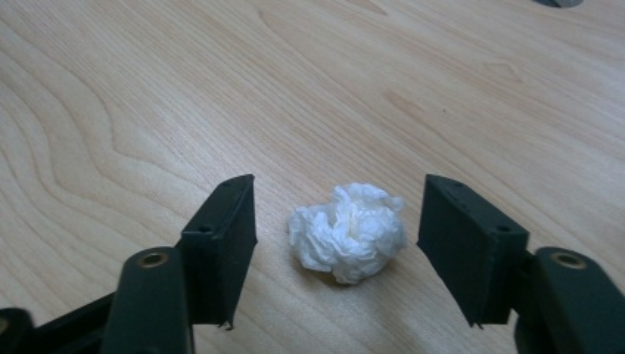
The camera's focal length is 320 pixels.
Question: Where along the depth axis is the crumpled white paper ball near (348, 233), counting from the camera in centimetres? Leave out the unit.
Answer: 10.0

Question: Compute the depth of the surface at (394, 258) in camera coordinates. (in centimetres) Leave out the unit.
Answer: 12.2

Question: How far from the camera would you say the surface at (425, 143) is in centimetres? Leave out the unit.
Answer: 14.7

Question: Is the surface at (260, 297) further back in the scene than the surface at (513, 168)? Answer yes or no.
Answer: no

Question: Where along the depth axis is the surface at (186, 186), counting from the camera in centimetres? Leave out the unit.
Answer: 13.2

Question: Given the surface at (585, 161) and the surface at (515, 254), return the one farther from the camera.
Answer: surface at (585, 161)

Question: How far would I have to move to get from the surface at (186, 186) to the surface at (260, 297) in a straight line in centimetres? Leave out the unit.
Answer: 5.4

